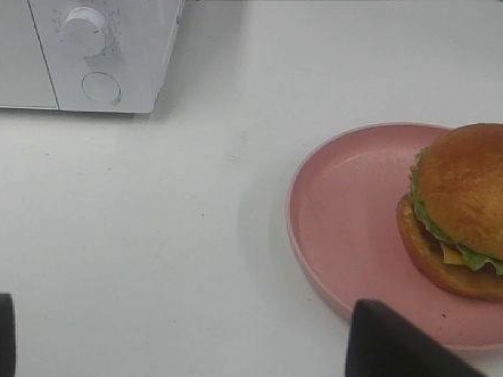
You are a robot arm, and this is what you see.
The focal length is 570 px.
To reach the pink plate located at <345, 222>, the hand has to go right.
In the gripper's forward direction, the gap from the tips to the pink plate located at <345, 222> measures 11.8 inches.
